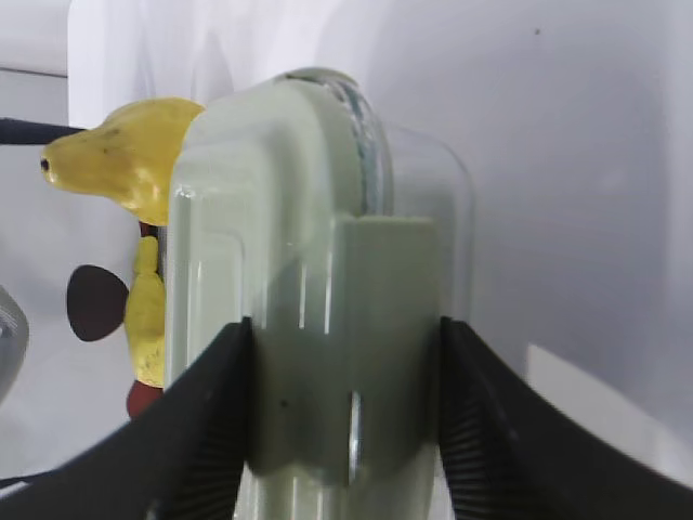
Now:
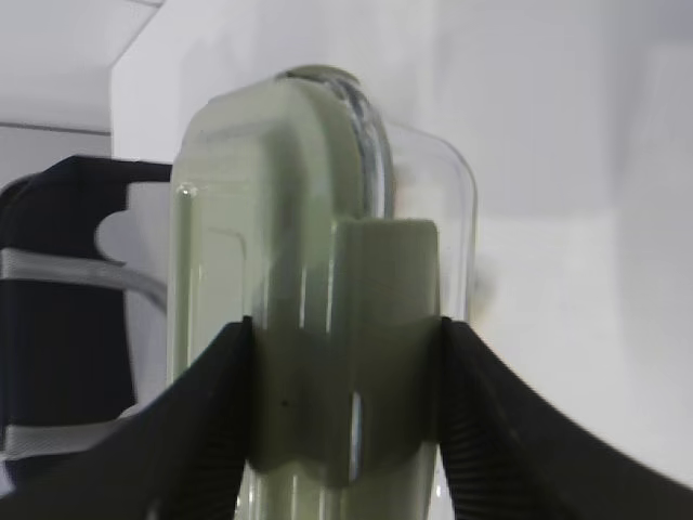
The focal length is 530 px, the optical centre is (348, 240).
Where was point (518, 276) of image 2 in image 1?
hidden
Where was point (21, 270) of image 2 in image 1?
out of view
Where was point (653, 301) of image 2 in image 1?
hidden
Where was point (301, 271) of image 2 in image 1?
moved
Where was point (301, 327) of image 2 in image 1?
moved
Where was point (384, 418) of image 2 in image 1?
moved
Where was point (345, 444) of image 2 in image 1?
moved
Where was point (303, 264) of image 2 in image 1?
moved
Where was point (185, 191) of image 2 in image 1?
moved
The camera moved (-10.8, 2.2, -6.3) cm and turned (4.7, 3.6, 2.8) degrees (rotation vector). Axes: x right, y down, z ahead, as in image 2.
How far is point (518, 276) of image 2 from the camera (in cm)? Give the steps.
Same point in image 1: hidden, so can't triangulate
Depth by eye ≈ 28.2 cm
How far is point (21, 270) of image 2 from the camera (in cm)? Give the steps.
Same point in image 1: out of view, so can't triangulate
Depth by eye ≈ 36.0 cm
